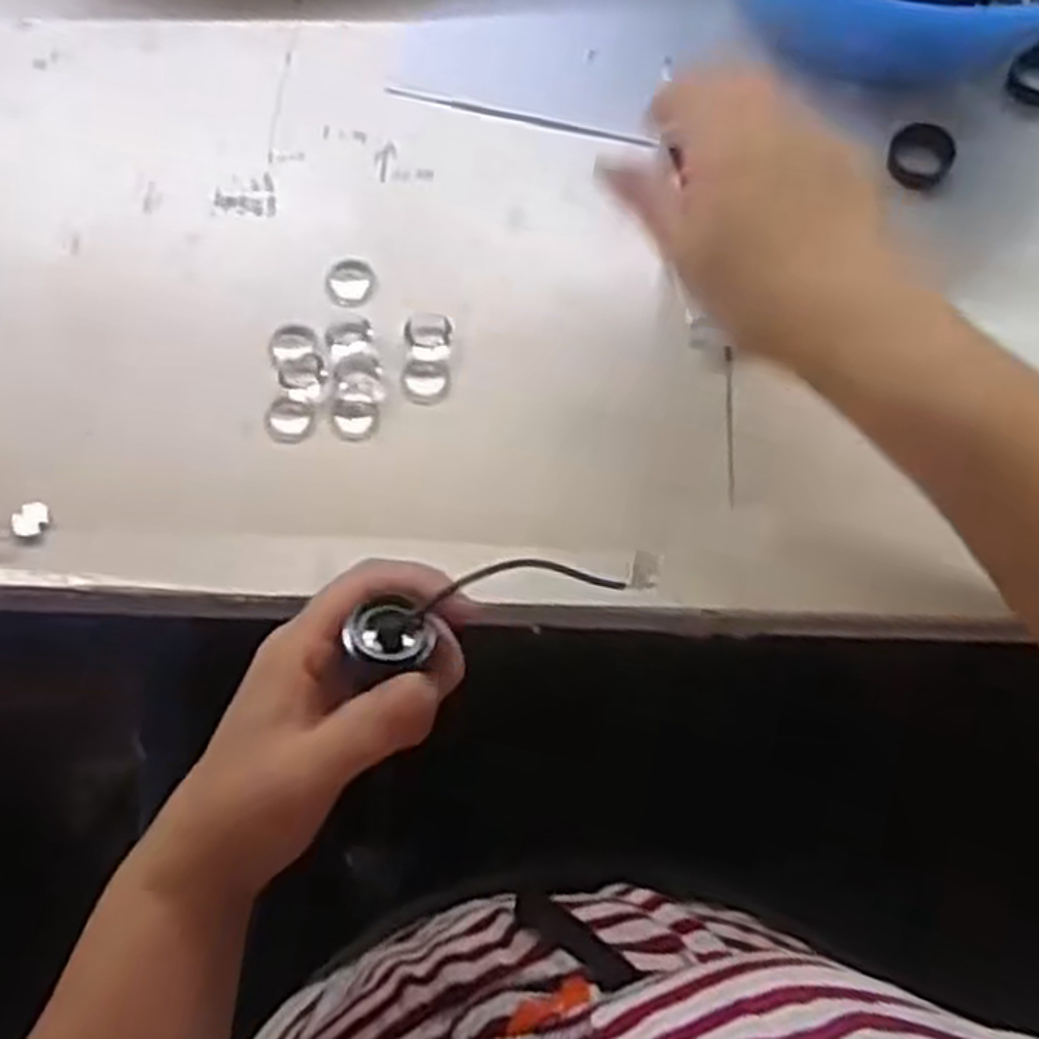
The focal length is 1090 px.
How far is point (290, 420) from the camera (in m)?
0.471
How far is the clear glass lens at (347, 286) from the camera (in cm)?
49.7
